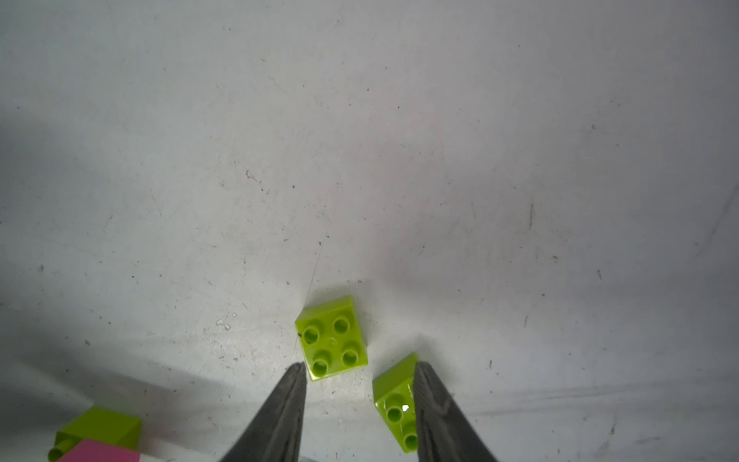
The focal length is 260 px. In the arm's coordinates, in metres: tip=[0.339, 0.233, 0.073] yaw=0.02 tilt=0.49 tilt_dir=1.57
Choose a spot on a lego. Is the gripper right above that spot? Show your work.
Lego: at (329, 332)
Spot straight below the gripper: (361, 336)
Gap right in the picture ≈ -0.017 m
Gap up in the picture ≈ 0.001 m
Picture right, in the arm's axes = (cos(yaw), sin(yaw)) = (cos(0.02), sin(0.02)) = (1.000, 0.020)
Picture up, in the arm's axes = (-sin(yaw), cos(yaw)) = (-0.020, 1.000)
Move = gap right × picture right + gap up × picture up = -0.017 × (1.000, 0.020) + 0.001 × (-0.020, 1.000) = (-0.017, 0.001) m
New position = tip + move = (0.339, 0.233) + (-0.017, 0.001) = (0.322, 0.234) m
Distance to move = √((-0.017)² + 0.001²) = 0.017 m
Lined up (within 0.02 m)? 0.017 < 0.02, so yes
